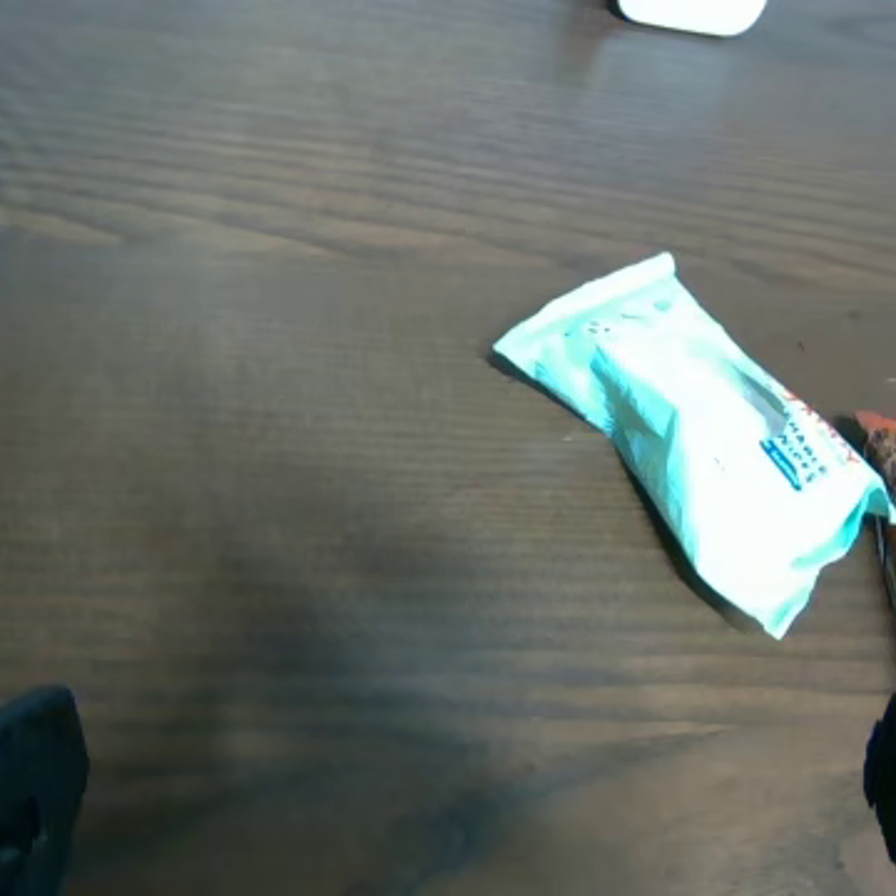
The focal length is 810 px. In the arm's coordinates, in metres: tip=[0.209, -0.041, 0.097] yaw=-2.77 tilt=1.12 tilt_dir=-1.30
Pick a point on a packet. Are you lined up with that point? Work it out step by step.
Packet: pixel (760, 486)
Where the gripper would land if lowered vertically: (367, 890)
Error right in the picture: about 0.101 m
Error up in the picture: about 0.102 m
Picture right, in the arm's axes = (cos(yaw), sin(yaw)) = (cos(-2.77), sin(-2.77)) = (-0.932, -0.363)
Picture up, in the arm's axes = (-sin(yaw), cos(yaw)) = (0.363, -0.932)
Move = error right * picture right + error up * picture up = 0.101 * (-0.932, -0.363) + 0.102 * (0.363, -0.932) = (-0.057, -0.132) m
Target = tip + move = (0.209, -0.041) + (-0.057, -0.132) = (0.152, -0.173) m
Distance to move = sqrt((-0.057)^2 + (-0.132)^2) = 0.144 m
Lined up (within 0.02 m)? 0.144 >= 0.02, so no
